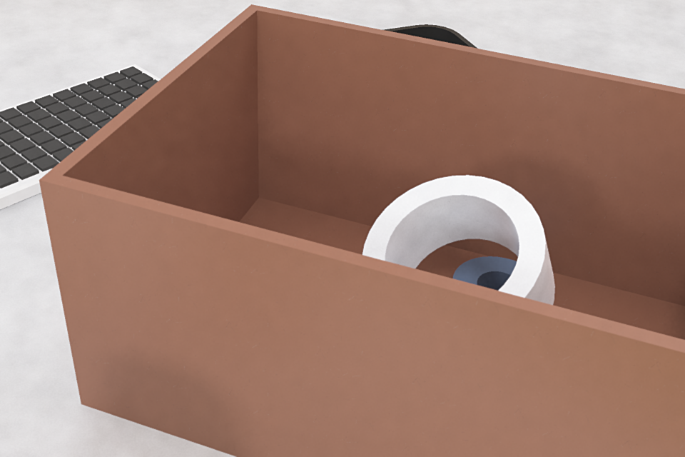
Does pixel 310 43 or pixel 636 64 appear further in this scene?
pixel 636 64

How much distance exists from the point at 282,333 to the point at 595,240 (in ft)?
0.982

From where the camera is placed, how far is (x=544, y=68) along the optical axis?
0.592 meters

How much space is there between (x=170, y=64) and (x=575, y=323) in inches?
26.09

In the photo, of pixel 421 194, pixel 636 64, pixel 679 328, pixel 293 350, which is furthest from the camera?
pixel 636 64

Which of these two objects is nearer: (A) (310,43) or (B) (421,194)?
(B) (421,194)

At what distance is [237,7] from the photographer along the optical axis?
3.524 ft

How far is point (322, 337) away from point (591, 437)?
139 mm

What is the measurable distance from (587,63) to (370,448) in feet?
2.143

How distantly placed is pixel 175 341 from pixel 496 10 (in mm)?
762

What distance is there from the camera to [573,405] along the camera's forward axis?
1.351ft

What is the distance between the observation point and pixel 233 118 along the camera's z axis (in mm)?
652

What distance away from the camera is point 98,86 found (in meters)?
0.858

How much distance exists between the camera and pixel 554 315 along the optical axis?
38.8cm

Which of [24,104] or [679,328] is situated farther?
[24,104]

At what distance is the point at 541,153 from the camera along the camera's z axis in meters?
0.628

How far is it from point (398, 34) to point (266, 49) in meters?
0.104

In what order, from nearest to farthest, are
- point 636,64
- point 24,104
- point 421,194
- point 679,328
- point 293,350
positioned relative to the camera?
point 293,350, point 421,194, point 679,328, point 24,104, point 636,64

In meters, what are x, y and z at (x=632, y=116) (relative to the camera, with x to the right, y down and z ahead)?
(0.195, -0.076, 0.589)

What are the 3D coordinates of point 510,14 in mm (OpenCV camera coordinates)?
(211, -268, 1098)

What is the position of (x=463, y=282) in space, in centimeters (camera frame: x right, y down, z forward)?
(5.6, 2.5, 40.4)

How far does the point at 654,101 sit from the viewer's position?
578 millimetres

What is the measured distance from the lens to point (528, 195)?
65.1 cm
